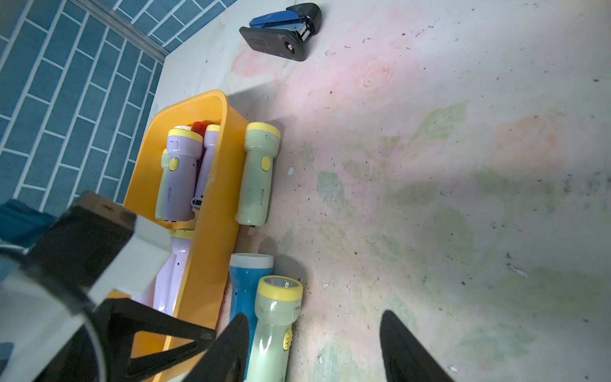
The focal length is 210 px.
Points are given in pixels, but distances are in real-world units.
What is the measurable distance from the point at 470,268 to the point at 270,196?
0.22m

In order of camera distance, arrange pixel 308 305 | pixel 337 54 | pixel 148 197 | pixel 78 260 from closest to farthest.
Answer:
pixel 78 260 → pixel 308 305 → pixel 337 54 → pixel 148 197

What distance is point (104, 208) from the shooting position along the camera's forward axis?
9.7 centimetres

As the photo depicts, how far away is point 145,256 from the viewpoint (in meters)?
0.10

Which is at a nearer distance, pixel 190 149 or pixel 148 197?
pixel 190 149

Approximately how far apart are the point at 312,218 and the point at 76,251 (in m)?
0.19

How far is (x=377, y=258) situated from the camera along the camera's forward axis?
0.656 feet

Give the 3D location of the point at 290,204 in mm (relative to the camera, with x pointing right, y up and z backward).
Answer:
(-22, -8, -271)

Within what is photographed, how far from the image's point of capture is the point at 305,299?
0.23m

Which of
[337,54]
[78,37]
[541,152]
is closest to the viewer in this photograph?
[541,152]

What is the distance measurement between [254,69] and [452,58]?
1.016ft

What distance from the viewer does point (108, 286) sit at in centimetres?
10.0

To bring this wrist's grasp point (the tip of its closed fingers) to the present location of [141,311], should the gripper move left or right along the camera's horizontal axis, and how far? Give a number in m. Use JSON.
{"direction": "left", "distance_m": 0.121}

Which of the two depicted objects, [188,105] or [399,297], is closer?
[399,297]

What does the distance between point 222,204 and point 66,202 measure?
1.877 ft

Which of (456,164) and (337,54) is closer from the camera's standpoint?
(456,164)

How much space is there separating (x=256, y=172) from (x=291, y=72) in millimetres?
168

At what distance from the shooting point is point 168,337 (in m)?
0.19

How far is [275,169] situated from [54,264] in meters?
0.23

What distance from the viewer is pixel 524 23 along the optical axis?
18.2 cm

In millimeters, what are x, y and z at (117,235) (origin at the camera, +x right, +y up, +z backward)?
(-86, -16, -96)

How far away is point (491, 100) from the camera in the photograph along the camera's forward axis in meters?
0.18

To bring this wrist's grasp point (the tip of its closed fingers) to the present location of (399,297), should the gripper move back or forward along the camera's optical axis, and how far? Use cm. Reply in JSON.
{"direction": "forward", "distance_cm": 8.8}

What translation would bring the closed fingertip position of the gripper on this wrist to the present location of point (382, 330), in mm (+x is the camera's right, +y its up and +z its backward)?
(30, -1, 5)

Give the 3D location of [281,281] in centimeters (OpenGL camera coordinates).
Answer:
(-2.8, -8.3, -23.1)

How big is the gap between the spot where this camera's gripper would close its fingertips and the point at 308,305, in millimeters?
142

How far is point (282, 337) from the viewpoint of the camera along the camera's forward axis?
0.665 feet
